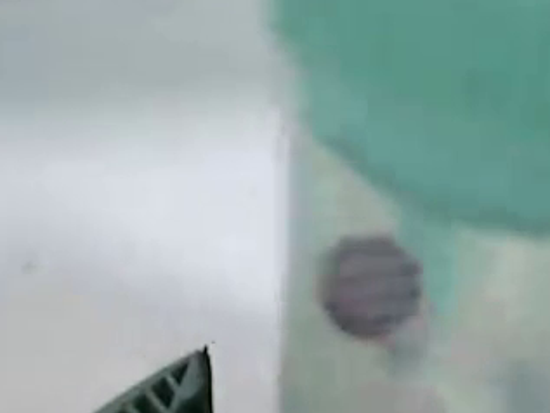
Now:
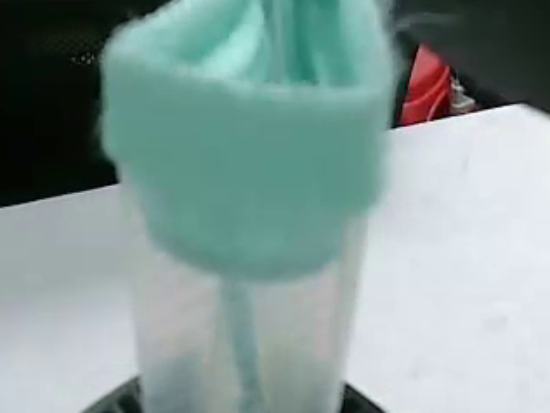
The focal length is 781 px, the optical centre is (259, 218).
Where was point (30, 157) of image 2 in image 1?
out of view
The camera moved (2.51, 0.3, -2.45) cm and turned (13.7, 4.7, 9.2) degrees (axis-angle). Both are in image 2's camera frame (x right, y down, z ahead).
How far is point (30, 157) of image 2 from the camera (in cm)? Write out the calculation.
In image 1: out of view, so can't triangulate
Depth ≈ 55.0 cm
